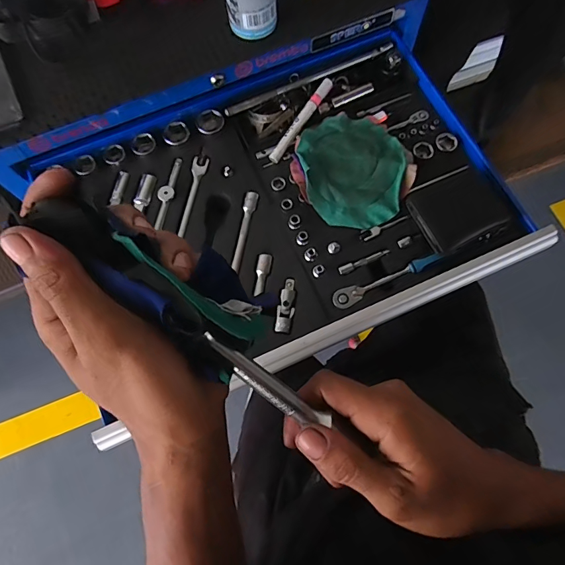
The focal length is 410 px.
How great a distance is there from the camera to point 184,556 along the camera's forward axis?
0.251 m

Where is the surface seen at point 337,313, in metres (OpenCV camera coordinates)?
(0.070, 0.040, 0.529)

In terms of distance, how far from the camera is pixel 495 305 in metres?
1.758

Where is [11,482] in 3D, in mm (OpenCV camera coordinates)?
(-895, 661, 1364)

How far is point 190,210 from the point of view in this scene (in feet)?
1.915

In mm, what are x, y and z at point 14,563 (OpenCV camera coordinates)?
(-840, 881, 1296)

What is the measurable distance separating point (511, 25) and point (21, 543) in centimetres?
211.9

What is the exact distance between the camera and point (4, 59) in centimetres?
56.0

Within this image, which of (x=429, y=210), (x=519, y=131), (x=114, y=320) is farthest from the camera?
(x=519, y=131)

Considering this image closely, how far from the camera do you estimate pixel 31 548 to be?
133.2 cm

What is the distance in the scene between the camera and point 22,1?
0.574 meters

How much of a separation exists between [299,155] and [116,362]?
1.415 feet

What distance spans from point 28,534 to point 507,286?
6.493 ft

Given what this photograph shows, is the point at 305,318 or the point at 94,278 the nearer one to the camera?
the point at 94,278

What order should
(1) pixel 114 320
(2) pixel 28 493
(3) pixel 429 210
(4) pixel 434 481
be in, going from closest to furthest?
(1) pixel 114 320, (4) pixel 434 481, (3) pixel 429 210, (2) pixel 28 493

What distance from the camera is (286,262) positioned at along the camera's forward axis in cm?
55.2

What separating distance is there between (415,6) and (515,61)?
79.4 cm

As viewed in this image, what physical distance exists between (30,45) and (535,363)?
1882 mm

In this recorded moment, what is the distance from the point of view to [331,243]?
1.809 ft

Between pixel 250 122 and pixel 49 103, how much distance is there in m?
0.278

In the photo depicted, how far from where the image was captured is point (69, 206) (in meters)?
0.206

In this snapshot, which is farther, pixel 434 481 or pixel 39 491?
pixel 39 491

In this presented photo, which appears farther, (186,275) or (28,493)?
(28,493)
